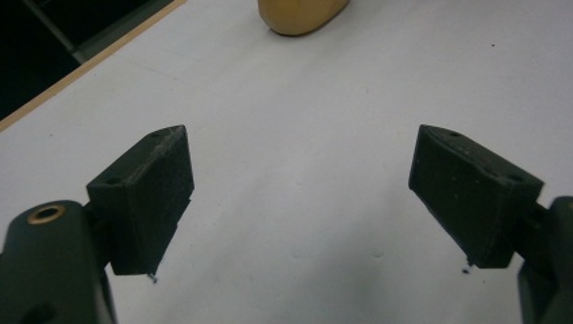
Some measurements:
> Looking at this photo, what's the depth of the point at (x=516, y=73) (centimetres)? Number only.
16.3
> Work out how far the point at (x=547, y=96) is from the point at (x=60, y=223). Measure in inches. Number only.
8.1
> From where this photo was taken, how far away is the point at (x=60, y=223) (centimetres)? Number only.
6.3
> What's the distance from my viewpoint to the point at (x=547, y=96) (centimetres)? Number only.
14.8
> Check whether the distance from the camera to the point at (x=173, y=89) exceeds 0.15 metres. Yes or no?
yes
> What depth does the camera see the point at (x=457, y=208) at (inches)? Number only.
3.3
